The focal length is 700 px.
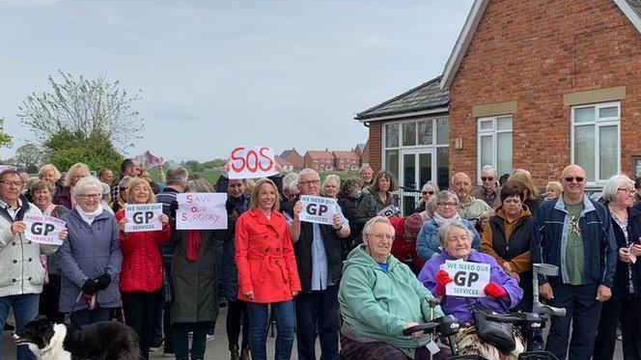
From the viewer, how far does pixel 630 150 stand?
541 inches

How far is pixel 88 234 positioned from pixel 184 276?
1.09m

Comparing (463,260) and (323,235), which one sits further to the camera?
(323,235)

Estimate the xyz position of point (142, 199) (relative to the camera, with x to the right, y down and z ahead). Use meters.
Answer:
(-1.77, 0.19, 6.92)

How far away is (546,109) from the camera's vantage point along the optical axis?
51.3 feet

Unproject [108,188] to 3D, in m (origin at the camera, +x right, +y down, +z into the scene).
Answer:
(-2.81, 0.11, 9.19)

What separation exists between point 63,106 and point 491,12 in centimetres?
2296

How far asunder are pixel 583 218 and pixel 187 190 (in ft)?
12.9

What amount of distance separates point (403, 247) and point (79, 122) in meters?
28.5

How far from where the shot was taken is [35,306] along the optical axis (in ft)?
20.9

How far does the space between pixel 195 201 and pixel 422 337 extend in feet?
9.61

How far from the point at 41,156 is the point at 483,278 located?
32.1 m

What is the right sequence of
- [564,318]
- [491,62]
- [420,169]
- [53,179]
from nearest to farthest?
[564,318], [53,179], [491,62], [420,169]

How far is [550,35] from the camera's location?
15608 millimetres

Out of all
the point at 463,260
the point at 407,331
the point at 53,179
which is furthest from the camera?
the point at 53,179

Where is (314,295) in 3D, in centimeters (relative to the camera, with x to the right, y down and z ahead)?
(-6, 118, 711)

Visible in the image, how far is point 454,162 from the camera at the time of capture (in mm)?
18246

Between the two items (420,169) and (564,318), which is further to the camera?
(420,169)

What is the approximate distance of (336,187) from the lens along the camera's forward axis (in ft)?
28.8

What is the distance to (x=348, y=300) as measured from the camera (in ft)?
17.3

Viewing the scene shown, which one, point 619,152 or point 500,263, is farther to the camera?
point 619,152

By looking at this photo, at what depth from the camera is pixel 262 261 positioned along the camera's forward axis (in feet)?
21.4

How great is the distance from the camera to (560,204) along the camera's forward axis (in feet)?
22.8
